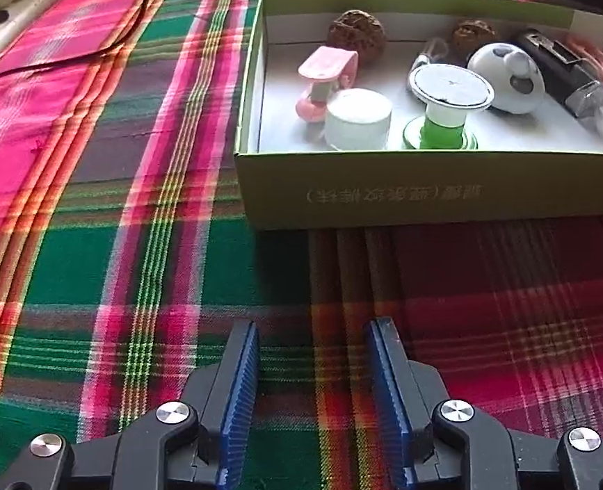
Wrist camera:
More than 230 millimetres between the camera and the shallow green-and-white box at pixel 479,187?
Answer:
no
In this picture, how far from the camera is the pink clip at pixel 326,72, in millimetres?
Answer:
169 millimetres
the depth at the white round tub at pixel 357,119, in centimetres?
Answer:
15.9 centimetres
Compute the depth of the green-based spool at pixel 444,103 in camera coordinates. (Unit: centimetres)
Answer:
14.4 centimetres
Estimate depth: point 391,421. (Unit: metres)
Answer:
0.084 metres
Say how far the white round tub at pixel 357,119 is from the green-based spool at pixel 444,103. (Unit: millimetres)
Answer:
34 millimetres
